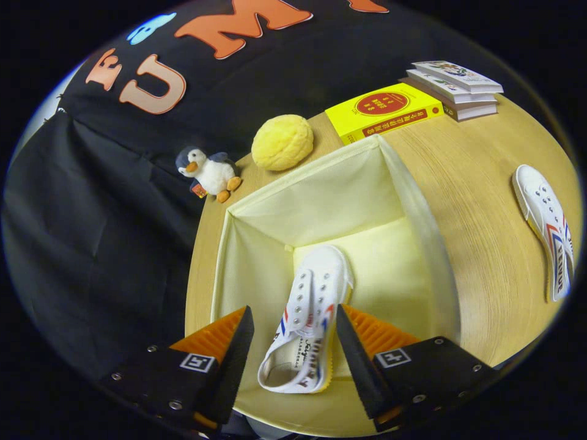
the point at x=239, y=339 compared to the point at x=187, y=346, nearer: The point at x=187, y=346
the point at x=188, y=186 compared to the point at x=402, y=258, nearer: The point at x=402, y=258
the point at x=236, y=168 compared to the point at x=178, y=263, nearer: The point at x=236, y=168
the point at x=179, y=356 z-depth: 5.8 cm
